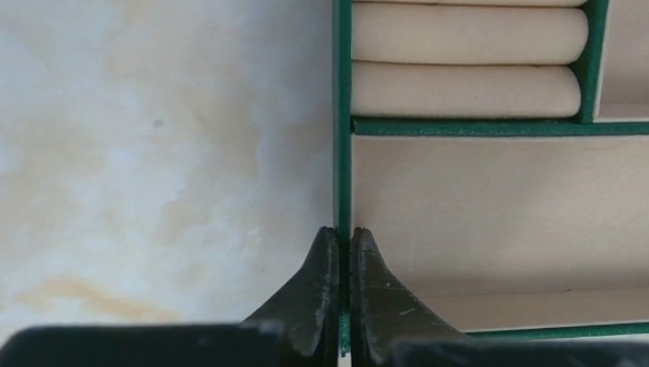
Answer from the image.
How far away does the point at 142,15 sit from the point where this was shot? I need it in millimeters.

149 mm

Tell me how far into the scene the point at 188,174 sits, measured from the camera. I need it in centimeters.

16.5 cm

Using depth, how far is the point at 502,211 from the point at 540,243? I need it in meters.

0.018 m

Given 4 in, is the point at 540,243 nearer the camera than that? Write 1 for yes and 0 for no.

0

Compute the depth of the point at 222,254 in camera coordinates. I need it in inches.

6.9 in

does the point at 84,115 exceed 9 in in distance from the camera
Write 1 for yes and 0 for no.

0

